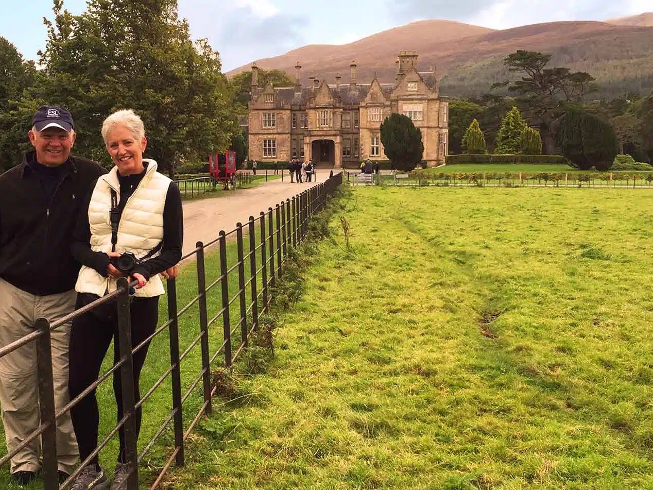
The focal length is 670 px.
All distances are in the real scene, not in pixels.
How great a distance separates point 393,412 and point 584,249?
9.90 meters

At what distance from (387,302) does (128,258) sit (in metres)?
6.09

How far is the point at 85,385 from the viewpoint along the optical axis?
3.66 metres

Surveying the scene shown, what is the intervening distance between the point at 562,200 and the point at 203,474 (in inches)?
961

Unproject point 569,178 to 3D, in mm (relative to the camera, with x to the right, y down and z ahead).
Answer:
(14606, -3991, 40662)

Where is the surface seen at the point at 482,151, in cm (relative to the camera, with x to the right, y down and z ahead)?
(1469, -882, 6348)

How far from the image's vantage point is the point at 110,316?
11.8ft

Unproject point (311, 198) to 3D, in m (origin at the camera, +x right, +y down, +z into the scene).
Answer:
(-0.37, -1.13, 16.11)

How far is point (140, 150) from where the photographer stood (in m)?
3.66

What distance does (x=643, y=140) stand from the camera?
70.1 m

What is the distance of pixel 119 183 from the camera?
3625 mm

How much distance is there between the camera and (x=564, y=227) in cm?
1755

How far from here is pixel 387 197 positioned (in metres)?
29.1

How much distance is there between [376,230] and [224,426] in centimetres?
1215

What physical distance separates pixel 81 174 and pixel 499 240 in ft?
41.0

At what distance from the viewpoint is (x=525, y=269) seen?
11.6 metres

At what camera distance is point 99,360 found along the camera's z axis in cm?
370

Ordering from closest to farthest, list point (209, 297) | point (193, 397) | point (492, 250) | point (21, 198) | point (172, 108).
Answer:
point (21, 198), point (193, 397), point (209, 297), point (492, 250), point (172, 108)

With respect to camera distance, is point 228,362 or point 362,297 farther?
point 362,297

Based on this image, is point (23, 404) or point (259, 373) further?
point (259, 373)

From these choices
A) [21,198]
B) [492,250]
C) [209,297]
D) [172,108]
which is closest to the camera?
[21,198]

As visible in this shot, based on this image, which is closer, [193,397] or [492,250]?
[193,397]

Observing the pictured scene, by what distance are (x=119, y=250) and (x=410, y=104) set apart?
6420cm
